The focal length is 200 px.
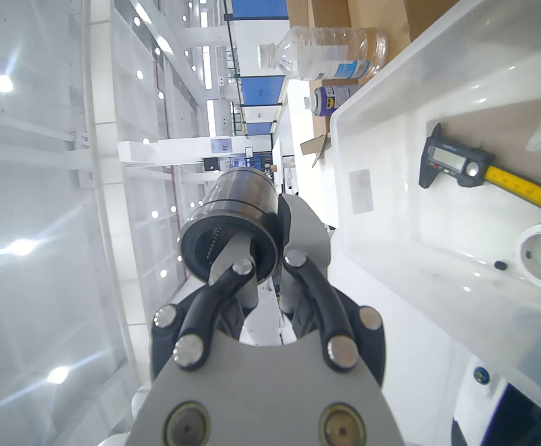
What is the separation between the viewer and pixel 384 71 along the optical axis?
0.16 m

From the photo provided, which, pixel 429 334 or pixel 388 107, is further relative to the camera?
pixel 429 334

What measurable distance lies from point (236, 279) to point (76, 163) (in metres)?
3.60

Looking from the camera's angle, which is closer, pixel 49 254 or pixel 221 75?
pixel 49 254

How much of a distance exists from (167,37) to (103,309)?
4.83 metres

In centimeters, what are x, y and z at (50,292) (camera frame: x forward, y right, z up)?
(211.5, -251.8, -88.7)

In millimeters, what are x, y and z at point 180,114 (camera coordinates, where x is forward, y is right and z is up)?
(4799, -2157, 2447)

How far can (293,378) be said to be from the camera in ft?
0.17

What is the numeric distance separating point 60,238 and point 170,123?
311.9 centimetres

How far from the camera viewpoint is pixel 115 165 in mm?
2784

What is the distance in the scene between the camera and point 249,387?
0.168 feet

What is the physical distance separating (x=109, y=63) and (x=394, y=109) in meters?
3.86

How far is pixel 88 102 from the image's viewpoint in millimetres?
2558

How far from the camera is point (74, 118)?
8.172 feet

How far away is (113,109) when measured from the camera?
8.768 ft

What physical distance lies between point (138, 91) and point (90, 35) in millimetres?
954

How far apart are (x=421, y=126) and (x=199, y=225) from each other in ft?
0.94

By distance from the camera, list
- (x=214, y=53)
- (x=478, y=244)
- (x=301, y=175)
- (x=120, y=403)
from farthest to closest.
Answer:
(x=214, y=53) → (x=120, y=403) → (x=301, y=175) → (x=478, y=244)

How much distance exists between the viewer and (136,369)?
3.11m

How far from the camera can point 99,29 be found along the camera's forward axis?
2487mm

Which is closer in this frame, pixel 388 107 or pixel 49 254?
pixel 388 107

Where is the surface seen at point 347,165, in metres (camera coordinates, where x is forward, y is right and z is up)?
(0.273, 0.106, 0.067)

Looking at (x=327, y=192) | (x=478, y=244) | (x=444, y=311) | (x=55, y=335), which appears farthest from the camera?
(x=55, y=335)
